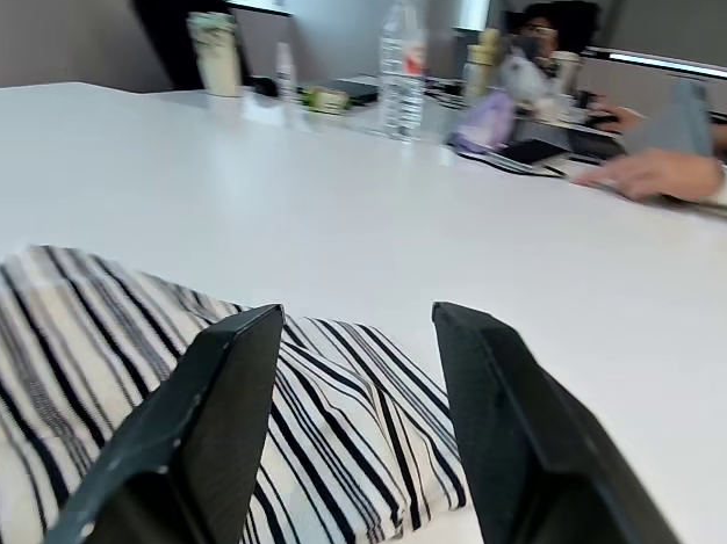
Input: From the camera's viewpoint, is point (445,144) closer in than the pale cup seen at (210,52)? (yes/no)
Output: Yes
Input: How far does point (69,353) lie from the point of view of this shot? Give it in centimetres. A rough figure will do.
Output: 17 centimetres
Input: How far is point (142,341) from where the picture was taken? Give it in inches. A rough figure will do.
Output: 7 inches
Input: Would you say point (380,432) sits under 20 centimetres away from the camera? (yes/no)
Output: Yes
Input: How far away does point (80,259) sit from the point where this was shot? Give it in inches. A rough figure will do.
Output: 9 inches
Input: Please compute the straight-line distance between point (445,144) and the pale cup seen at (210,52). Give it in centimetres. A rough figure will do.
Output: 53 centimetres
